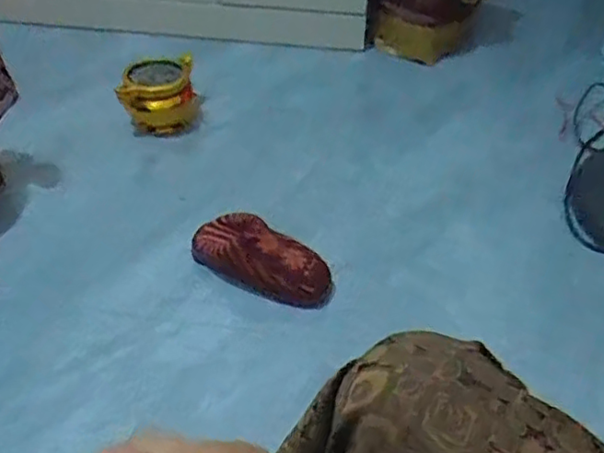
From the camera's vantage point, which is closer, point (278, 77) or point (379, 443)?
point (379, 443)

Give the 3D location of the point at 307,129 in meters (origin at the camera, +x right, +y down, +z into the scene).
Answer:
(0.014, -0.228, 1.487)

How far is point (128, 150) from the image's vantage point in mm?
1383

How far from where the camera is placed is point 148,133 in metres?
1.397

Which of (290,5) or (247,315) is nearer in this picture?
(247,315)

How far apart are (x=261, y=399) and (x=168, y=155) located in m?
0.677

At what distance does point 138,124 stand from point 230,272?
21.26 inches

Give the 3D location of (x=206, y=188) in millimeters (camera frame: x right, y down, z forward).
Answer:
(-204, -82, 1351)

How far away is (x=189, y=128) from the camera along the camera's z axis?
4.693 feet

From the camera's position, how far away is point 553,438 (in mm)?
356

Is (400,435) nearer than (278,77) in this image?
Yes

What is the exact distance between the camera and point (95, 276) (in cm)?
107.8

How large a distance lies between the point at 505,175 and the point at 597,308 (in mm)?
324

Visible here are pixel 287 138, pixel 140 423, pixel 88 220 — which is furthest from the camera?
pixel 287 138

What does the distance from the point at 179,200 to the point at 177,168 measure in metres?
0.106

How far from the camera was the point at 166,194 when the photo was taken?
4.293ft

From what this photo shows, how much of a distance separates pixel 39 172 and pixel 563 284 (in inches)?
40.35

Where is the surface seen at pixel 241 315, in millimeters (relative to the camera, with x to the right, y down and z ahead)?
(-94, 138, 982)

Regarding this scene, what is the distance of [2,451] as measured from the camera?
836 mm

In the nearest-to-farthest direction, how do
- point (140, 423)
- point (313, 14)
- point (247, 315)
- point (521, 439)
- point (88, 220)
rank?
point (521, 439)
point (140, 423)
point (247, 315)
point (88, 220)
point (313, 14)

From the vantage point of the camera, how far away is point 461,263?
1.045m

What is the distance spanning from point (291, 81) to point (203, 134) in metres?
0.282

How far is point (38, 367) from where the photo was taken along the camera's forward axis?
3.075ft
